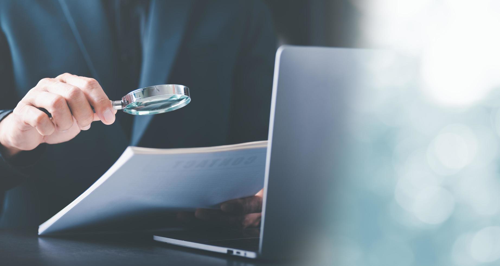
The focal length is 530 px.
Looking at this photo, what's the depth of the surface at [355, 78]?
55.7 cm
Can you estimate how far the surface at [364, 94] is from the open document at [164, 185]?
24.5 cm
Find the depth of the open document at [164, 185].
60.1 cm
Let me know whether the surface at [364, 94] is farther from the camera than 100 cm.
No
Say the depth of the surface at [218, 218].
75.4 cm
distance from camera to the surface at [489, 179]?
89.8 cm
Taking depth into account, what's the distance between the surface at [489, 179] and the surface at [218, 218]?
47.7 cm
